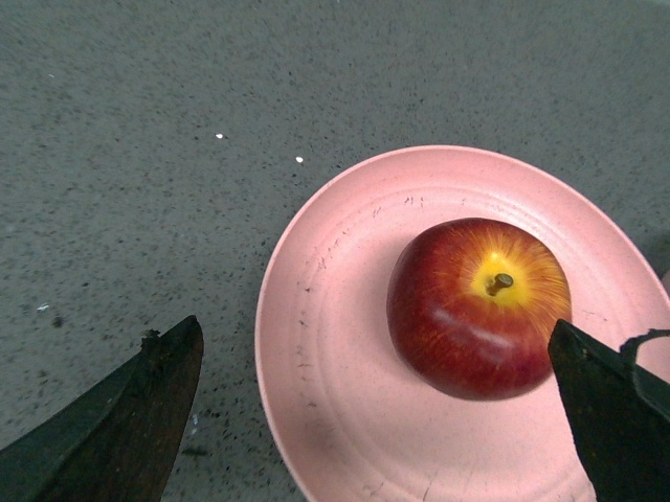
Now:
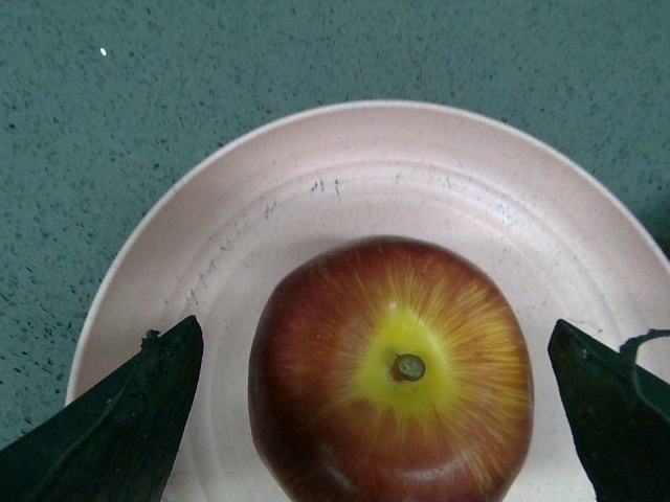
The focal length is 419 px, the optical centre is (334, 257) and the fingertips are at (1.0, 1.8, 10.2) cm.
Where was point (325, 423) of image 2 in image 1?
[459, 301]
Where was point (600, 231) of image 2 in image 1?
[605, 249]
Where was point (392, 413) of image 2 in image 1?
[495, 302]
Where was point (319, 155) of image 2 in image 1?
[412, 179]
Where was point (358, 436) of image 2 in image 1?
[478, 310]
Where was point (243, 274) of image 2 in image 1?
[356, 252]
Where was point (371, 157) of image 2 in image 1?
[446, 184]
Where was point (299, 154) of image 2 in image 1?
[400, 176]
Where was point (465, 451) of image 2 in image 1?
[538, 323]
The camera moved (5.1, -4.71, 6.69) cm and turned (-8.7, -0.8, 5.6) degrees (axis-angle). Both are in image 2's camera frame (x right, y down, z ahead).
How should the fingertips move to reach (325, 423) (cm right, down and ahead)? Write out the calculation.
Same point in image 1: (459, 301)
Lens distortion: small
Without the rotation = (459, 301) rotated by (8.7, 0.8, -5.6) degrees = (466, 225)
Parallax in y = 225 - 423 = -198 px
Pixels from centre = 225 - 257 = -32 px
Depth = (focal length · move down - pixels from centre · move ahead) / parallax = (419 · (-4.71) - (-32) · 6.69) / (-198) = (-1973.49 - (-214.08)) / (-198) = -1759.41 / (-198) = 8.9 cm
Right of the camera = (x - centre x) · depth / focal length = (325 - 334) · 8.9 / 419 = -0.2 cm
Down from the camera = (y - centre y) · depth / focal length = (423 - 257) · 8.9 / 419 = 3.5 cm
From the fingertips = (right, down, depth) - fingertips = (-0.2, 3.5, 8.9) - (1.0, 1.8, 10.2) = (-1.2, 1.7, -1.3) cm
Is that point where the fingertips would close? yes
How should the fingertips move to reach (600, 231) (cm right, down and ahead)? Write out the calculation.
Same point in image 1: (605, 249)
Lens distortion: small
Without the rotation = (605, 249) rotated by (8.7, 0.8, -5.6) degrees = (614, 157)
Parallax in y = 157 - 231 = -74 px
Pixels from centre = 157 - 257 = -100 px
Depth = (focal length · move down - pixels from centre · move ahead) / parallax = (419 · (-4.71) - (-100) · 6.69) / (-74) = (-1973.49 - (-669)) / (-74) = -1304.49 / (-74) = 17.6 cm
Right of the camera = (x - centre x) · depth / focal length = (600 - 334) · 17.6 / 419 = 11.2 cm
Down from the camera = (y - centre y) · depth / focal length = (231 - 257) · 17.6 / 419 = -1.1 cm
From the fingertips = (right, down, depth) - fingertips = (11.2, -1.1, 17.6) - (1.0, 1.8, 10.2) = (10.2, -2.9, 7.4) cm
Is that point where the fingertips would close? no
